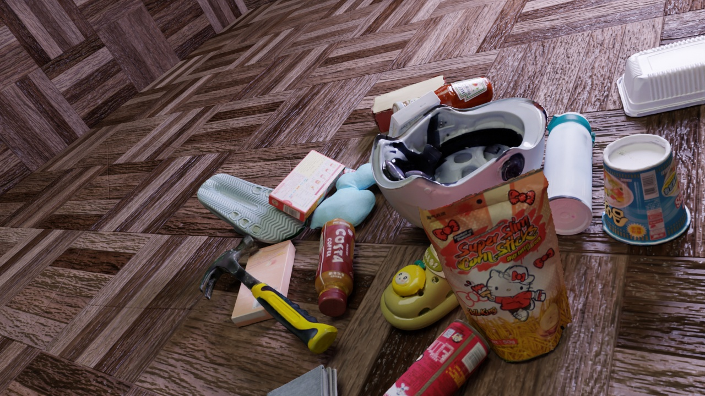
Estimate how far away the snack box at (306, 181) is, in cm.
94.4
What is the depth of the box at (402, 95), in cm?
110.0
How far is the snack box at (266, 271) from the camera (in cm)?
85.2
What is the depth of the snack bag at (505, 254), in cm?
53.7
